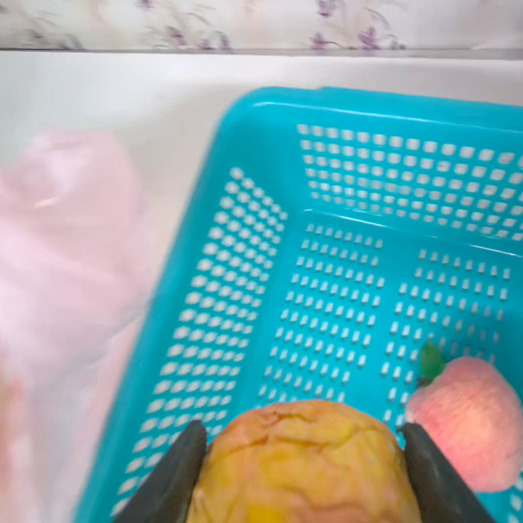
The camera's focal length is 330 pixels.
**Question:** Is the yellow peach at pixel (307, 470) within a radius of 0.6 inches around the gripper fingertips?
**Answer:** no

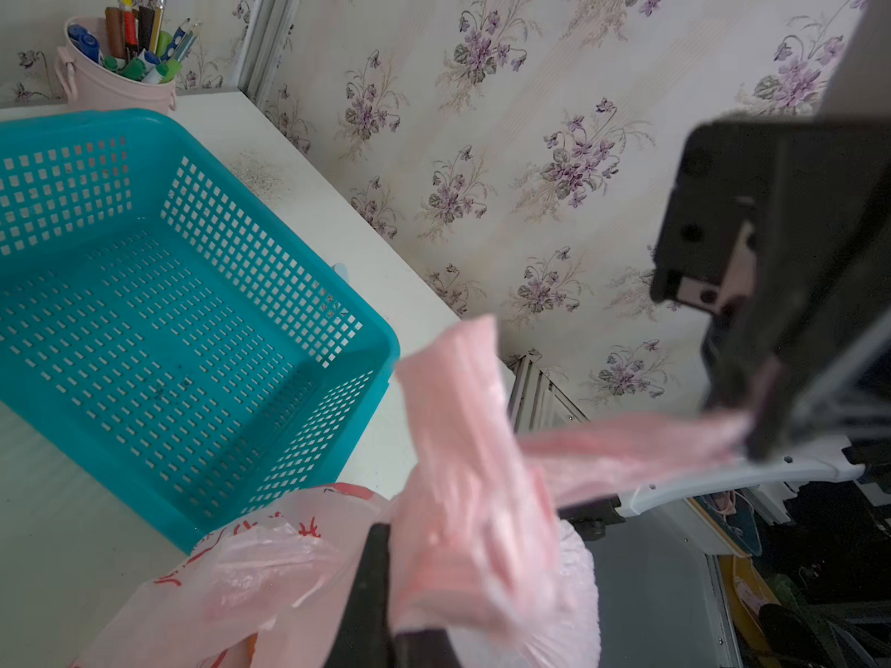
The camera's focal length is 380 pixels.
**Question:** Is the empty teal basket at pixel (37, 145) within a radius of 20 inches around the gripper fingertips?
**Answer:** yes

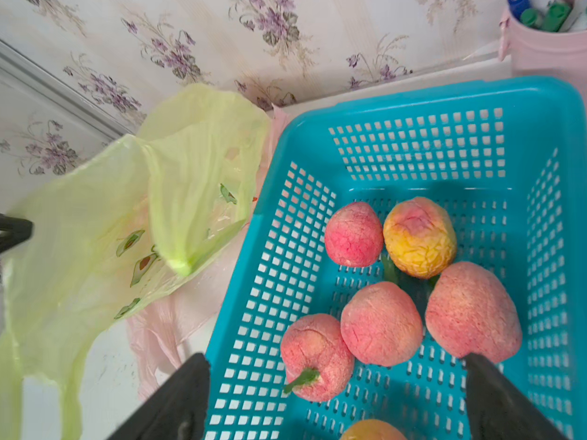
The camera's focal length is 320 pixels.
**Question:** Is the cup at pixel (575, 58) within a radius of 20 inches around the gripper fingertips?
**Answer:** yes

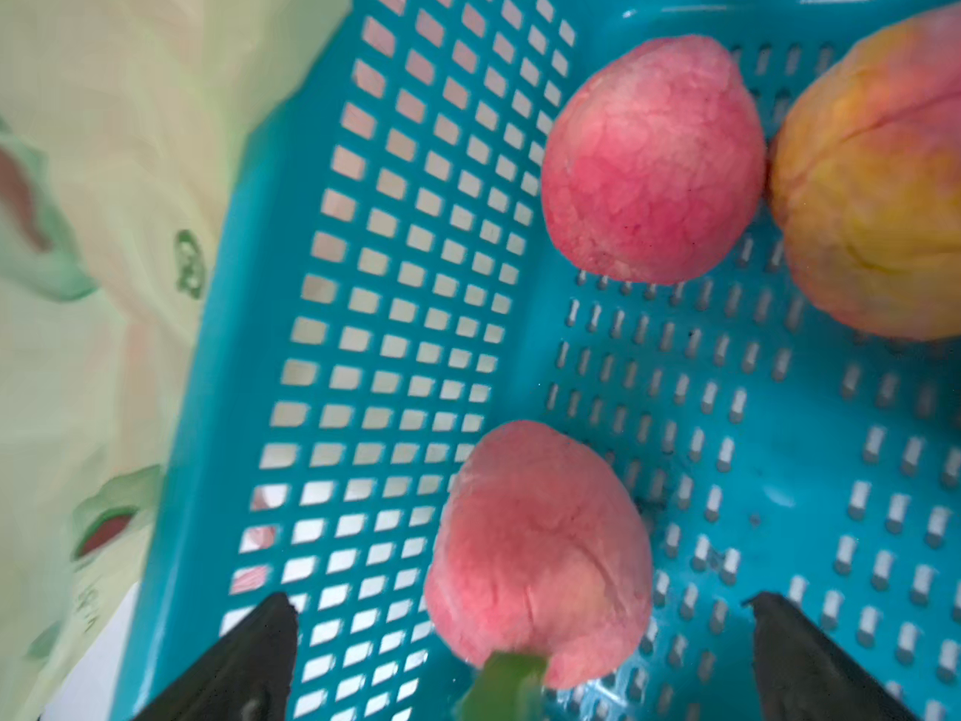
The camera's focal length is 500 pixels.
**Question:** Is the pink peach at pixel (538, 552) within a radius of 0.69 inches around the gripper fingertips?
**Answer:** no

